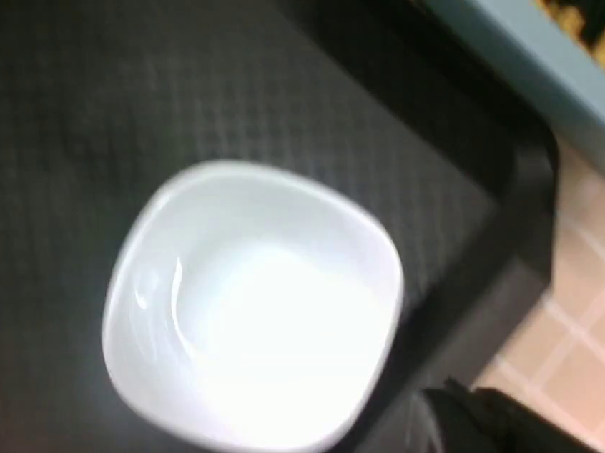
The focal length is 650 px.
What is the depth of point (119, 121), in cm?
30.7
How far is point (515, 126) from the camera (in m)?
0.321
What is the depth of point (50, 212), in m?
0.305
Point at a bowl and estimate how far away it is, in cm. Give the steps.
Position in the image: (251, 311)
Edge pixels: (200, 445), (301, 176)
Apparent span = √((301 − 200)² + (445 − 176)²) = 287 px
Physical span ≈ 12.9 cm
Distance from the camera = focal length × physical span / apparent span = 650 × 12.9 / 287 = 29.2 cm
